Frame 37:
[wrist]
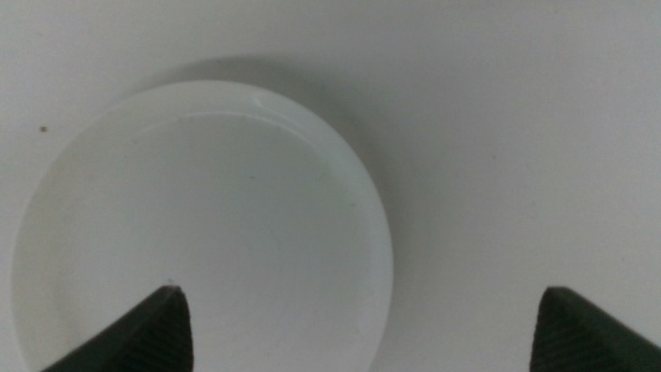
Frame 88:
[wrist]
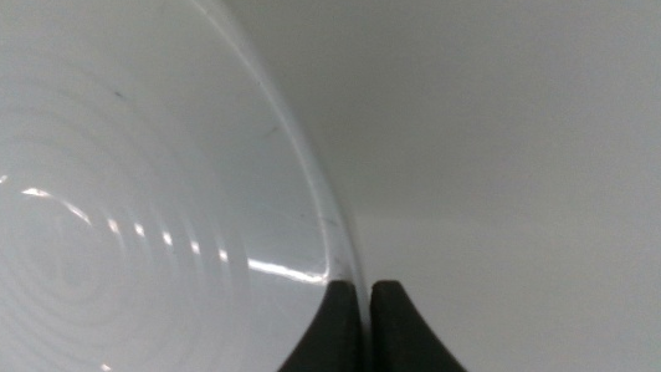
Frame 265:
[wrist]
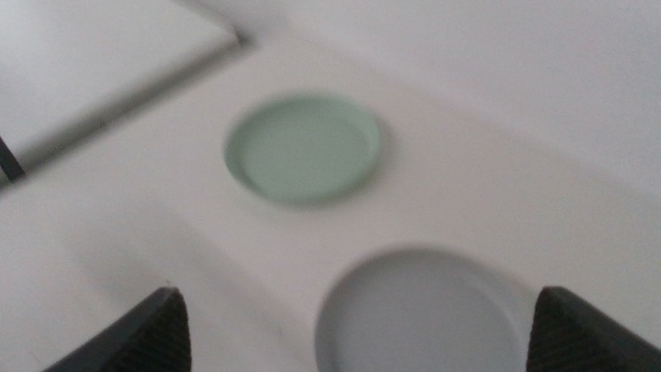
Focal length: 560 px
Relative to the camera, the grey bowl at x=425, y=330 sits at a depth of 0.49m.
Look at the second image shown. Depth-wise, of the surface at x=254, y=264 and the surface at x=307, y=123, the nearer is the surface at x=254, y=264.
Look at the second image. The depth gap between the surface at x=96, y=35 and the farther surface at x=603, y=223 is 0.09m.
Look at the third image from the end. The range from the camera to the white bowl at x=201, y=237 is 0.29m.
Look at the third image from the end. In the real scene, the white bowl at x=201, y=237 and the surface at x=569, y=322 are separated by 0.22m, point to point.
